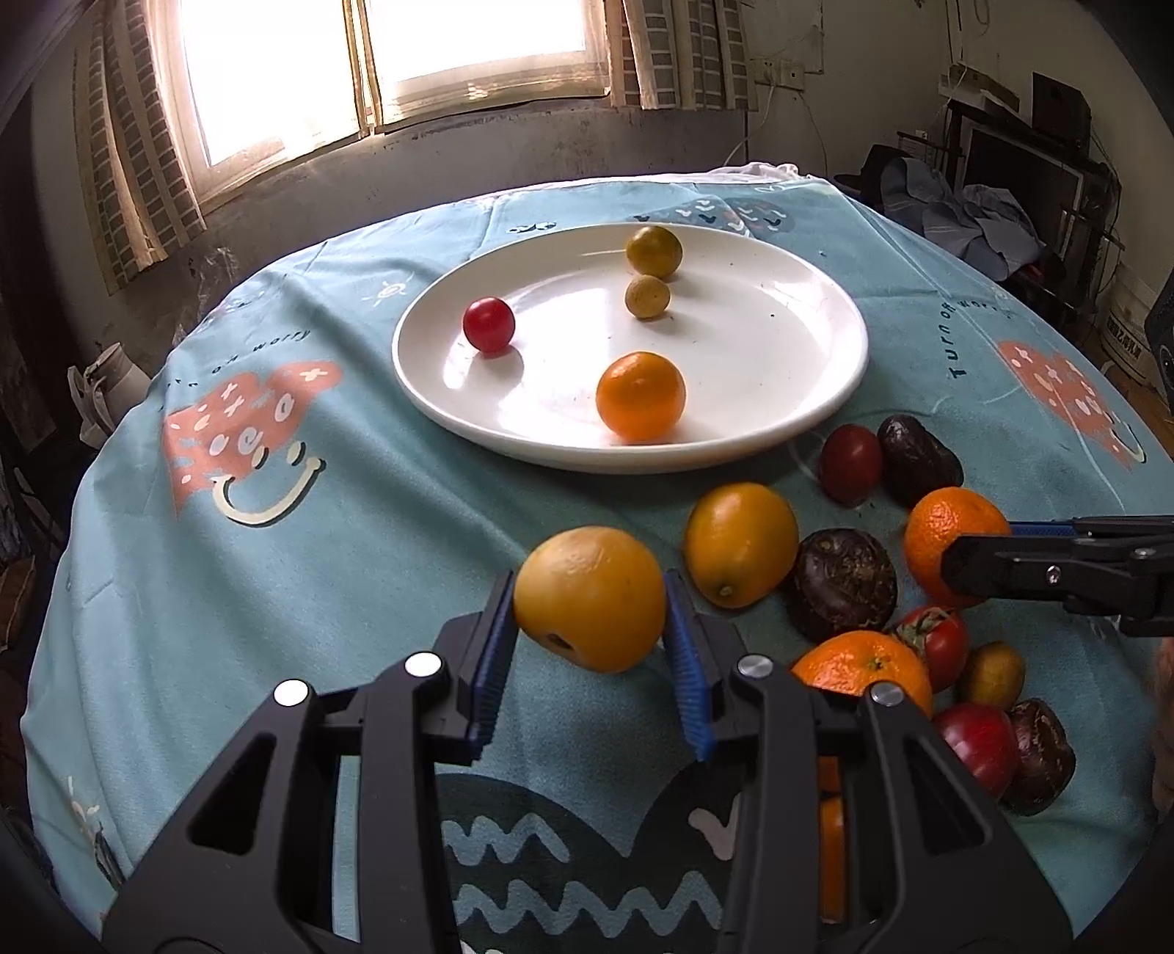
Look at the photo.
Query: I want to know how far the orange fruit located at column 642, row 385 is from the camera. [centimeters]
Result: 16.7 cm.
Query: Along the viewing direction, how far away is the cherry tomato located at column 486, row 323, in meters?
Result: 0.229 m.
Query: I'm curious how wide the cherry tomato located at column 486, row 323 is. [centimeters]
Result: 2.8 cm.
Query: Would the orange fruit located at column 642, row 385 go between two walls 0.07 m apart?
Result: Yes.
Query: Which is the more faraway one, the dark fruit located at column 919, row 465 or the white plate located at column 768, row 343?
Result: The white plate.
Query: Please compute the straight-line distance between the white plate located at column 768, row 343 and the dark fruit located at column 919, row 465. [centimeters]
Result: 12.0 cm.
